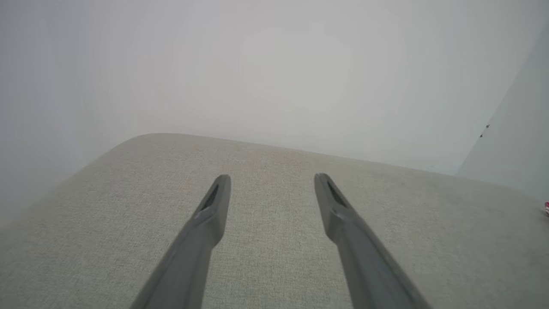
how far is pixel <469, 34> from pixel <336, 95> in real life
38.4 centimeters

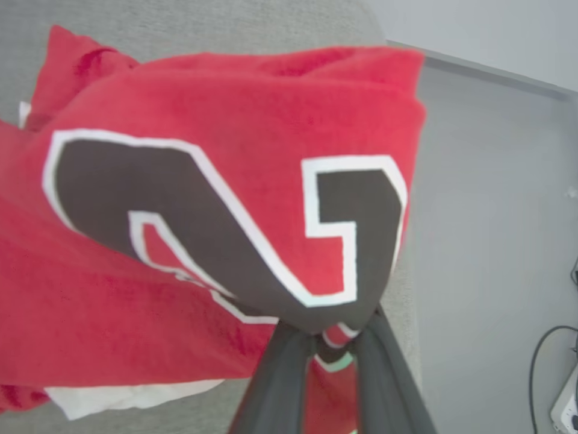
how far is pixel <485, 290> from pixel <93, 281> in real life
83.5 centimeters

